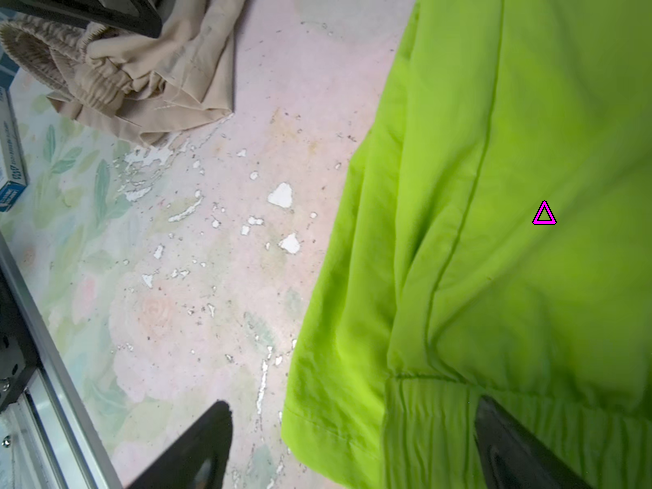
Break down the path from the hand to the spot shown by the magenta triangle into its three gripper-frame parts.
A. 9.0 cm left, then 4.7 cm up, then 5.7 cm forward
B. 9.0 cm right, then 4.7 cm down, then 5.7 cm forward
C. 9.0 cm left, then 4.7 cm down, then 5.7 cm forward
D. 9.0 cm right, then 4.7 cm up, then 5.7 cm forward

D.

